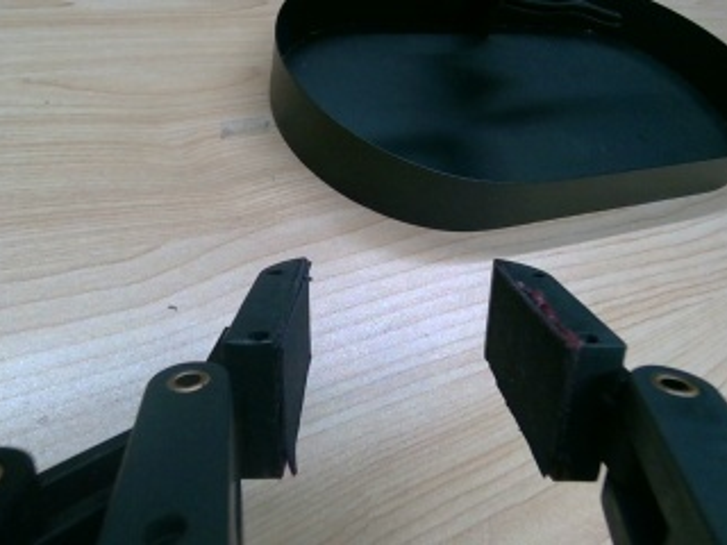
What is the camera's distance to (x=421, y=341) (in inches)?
6.83

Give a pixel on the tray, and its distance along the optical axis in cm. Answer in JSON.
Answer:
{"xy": [462, 189], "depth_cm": 18.5}

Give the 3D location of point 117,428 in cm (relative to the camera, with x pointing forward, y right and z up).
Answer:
(13.3, -6.8, -4.3)

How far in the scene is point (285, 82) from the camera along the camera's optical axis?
0.198m

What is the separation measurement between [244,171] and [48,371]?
101 mm

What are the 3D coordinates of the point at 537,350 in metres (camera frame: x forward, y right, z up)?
(0.082, 0.029, -0.013)

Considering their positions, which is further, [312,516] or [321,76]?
[321,76]

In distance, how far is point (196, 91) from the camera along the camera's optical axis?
8.58 inches

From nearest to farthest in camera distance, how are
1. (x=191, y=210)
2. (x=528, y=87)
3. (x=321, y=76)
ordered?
(x=191, y=210) → (x=321, y=76) → (x=528, y=87)

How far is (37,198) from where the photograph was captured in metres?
0.167

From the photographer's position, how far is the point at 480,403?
166 millimetres

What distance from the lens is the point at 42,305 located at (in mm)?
147

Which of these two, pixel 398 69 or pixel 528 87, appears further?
pixel 528 87

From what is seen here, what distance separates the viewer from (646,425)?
63 mm

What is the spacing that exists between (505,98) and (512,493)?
0.205 m

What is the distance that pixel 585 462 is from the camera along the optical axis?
0.076m

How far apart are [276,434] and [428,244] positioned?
135mm

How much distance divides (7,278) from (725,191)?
33.9 centimetres
